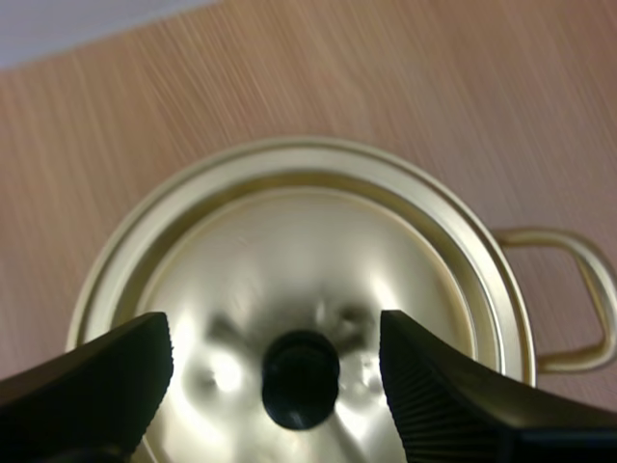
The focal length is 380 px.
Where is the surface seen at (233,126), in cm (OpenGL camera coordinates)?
(-4.6, 5.9, -21.3)

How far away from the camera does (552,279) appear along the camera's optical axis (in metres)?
0.210

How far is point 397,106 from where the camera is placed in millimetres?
217

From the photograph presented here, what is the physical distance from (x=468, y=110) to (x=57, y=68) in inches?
9.43

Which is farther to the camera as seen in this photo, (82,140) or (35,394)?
(82,140)

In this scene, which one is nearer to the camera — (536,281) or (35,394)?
(35,394)

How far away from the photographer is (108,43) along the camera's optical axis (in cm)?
21.6

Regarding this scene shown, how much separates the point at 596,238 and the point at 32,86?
1.101ft

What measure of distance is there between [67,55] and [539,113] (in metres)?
0.278

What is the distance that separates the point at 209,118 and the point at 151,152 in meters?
0.038

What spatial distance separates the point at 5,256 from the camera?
0.203m

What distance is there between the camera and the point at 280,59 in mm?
217

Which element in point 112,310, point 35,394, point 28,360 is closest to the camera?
point 35,394

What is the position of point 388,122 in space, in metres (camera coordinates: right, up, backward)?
(0.042, 0.062, -0.216)

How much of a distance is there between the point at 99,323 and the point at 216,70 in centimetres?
14.9

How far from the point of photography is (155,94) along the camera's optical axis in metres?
0.214

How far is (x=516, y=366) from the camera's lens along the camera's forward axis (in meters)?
0.140

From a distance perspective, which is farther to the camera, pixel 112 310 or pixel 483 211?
pixel 483 211

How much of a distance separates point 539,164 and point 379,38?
0.392 feet

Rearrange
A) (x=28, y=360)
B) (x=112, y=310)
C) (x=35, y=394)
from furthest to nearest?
(x=28, y=360), (x=112, y=310), (x=35, y=394)

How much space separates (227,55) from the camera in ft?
0.711

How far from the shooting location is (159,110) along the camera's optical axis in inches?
8.38

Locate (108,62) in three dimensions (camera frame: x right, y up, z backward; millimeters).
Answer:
(-120, 98, -215)
